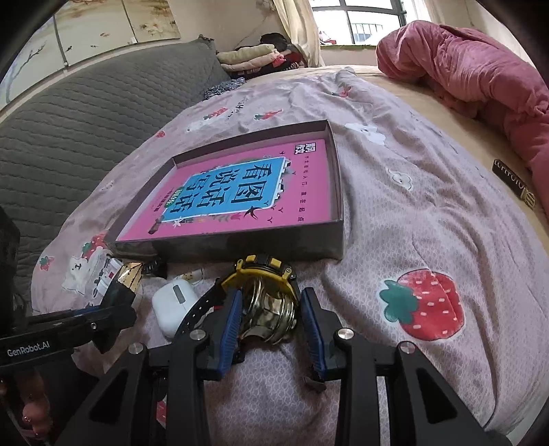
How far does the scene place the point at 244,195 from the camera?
24.0 cm

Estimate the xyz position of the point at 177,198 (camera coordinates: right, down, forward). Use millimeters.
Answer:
(-143, -62, 290)

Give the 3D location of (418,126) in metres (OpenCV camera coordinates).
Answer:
(0.278, -0.217, 0.285)

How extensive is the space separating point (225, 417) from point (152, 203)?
12.66 inches

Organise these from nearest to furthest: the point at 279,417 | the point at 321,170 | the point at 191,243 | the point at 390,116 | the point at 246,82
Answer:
the point at 279,417
the point at 191,243
the point at 321,170
the point at 390,116
the point at 246,82

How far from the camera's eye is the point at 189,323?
0.445ft

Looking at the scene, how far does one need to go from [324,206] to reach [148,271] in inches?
7.63

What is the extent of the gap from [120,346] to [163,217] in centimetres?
18.0

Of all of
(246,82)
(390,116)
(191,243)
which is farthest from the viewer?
(246,82)

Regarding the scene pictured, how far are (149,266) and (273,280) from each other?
0.151 meters

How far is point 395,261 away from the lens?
0.137 metres

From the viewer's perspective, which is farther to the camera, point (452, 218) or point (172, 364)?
point (452, 218)

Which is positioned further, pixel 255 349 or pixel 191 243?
pixel 191 243

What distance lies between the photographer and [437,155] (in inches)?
7.66

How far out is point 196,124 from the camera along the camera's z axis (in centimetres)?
59.5

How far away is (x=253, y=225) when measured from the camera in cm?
19.8

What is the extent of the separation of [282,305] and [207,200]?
18.2cm

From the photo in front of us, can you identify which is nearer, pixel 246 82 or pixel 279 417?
pixel 279 417

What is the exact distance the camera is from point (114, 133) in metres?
0.613

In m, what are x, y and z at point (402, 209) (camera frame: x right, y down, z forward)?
(0.119, -0.028, 0.165)

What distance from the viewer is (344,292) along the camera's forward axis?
134 millimetres

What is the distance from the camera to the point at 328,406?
0.089 meters

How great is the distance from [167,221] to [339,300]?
23.0cm
